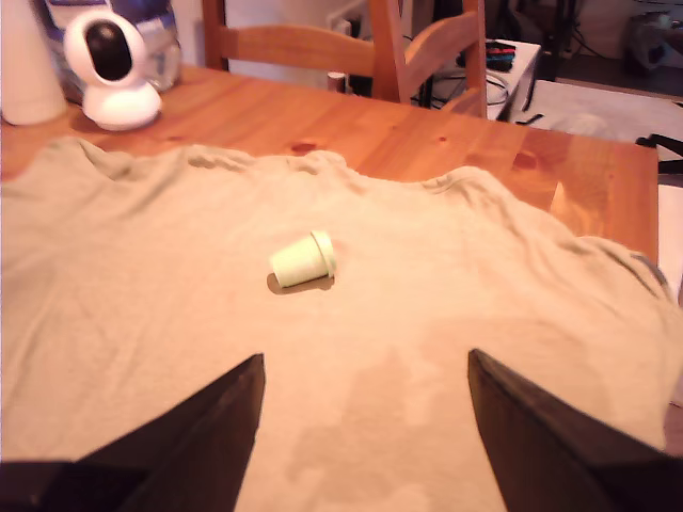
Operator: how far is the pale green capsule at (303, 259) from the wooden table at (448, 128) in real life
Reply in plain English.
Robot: I'd say 0.296 meters.
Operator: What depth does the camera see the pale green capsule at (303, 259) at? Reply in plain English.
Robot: Somewhere near 0.332 meters.
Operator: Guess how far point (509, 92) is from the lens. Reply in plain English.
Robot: The depth is 1.490 meters.
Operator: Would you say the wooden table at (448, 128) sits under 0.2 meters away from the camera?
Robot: nope
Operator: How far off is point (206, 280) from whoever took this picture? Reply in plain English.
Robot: Estimated at 0.347 meters.
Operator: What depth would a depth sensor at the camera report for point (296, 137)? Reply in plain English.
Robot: About 0.530 meters.
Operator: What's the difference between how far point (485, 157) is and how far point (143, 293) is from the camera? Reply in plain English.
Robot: It's 0.153 meters deeper.
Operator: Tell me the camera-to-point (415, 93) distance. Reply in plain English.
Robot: It's about 1.050 meters away.
